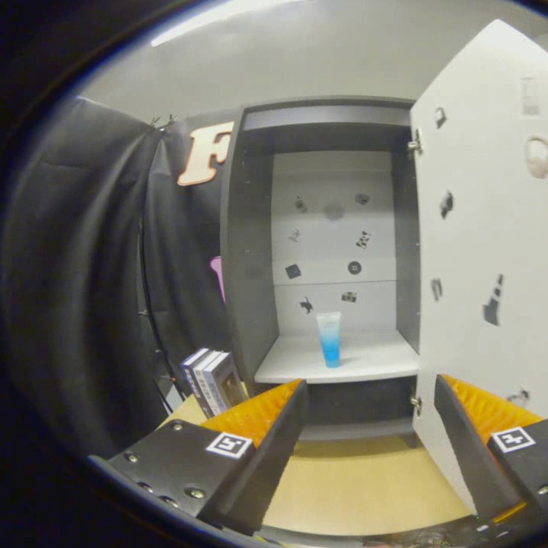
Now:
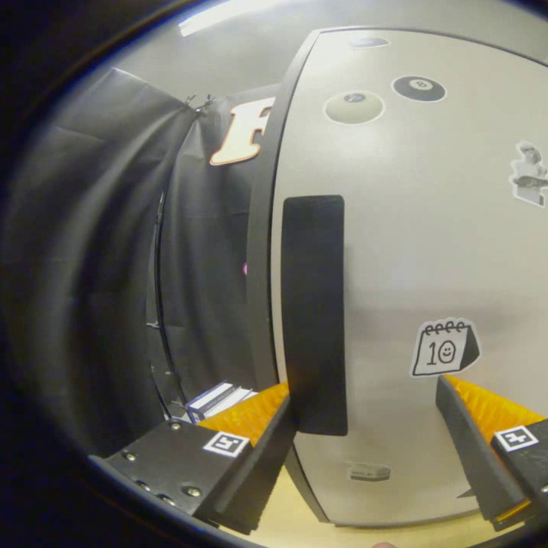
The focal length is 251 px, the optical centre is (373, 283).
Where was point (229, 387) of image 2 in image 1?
[206, 351]
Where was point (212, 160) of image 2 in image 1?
[179, 181]
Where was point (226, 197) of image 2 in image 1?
[193, 208]
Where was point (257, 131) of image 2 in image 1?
[212, 156]
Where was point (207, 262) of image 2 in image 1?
[182, 260]
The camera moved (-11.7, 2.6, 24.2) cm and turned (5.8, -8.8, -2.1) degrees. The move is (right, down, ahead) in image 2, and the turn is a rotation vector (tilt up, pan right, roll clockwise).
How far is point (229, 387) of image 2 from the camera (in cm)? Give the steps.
In image 1: (206, 351)
Lens distortion: too large to triangulate
Depth by eye ≈ 44.9 cm
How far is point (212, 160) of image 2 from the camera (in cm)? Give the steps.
In image 1: (179, 181)
Lens distortion: too large to triangulate
Depth by eye ≈ 56.5 cm
